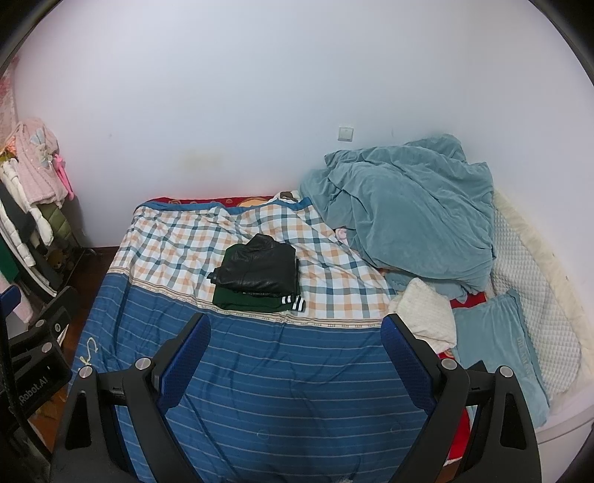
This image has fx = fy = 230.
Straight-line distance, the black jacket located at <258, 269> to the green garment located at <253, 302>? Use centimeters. I'd say 11.6 centimeters.
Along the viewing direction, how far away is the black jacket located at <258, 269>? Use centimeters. Close to 80.4 centimeters.
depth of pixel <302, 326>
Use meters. I'd say 0.769 meters.
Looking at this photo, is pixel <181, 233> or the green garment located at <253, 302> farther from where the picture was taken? pixel <181, 233>
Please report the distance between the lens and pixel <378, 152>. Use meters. About 0.984 meters.
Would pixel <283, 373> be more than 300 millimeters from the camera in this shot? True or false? true
